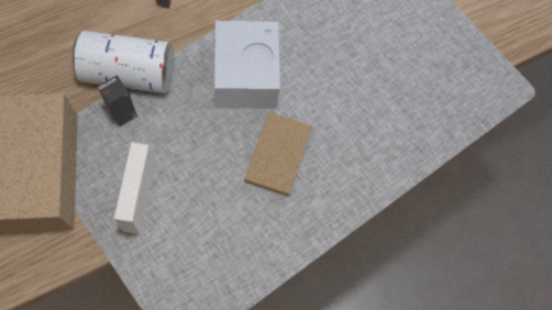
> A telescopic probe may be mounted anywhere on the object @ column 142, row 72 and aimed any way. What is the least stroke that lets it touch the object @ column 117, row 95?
7 mm
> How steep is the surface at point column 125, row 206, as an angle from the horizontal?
0°
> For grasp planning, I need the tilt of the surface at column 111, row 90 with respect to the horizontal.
0°
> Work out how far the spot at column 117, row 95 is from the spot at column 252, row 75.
172 mm
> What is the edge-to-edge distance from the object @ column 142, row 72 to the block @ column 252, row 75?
56 mm
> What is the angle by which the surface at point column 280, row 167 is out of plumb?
90°
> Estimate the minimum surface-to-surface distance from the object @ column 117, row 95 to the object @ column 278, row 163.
166 mm
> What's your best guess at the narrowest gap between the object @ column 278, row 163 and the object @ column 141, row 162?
119 mm
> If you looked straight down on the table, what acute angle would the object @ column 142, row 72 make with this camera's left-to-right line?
7°
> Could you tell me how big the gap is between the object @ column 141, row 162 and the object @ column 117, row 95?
55 mm
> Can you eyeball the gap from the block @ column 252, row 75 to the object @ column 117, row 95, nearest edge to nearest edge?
105 mm
